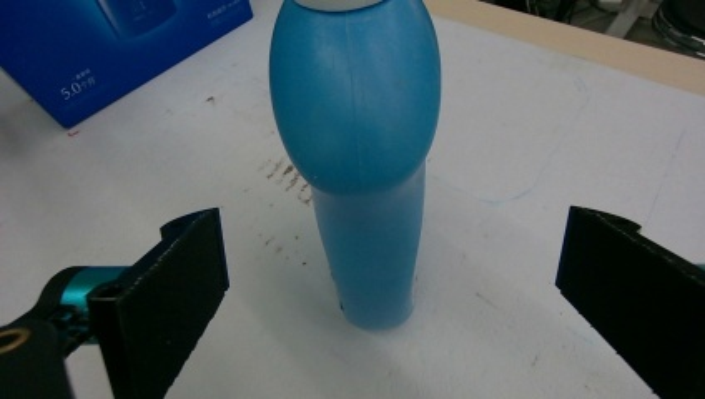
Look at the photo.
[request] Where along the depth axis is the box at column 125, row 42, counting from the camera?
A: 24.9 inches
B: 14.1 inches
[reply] B
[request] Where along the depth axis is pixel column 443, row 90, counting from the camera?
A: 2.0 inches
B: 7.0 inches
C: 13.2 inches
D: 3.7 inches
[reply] C
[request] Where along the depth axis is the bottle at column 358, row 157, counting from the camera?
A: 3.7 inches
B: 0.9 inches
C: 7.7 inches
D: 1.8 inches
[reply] A
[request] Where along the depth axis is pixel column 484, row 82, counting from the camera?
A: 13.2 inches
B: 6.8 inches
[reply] A
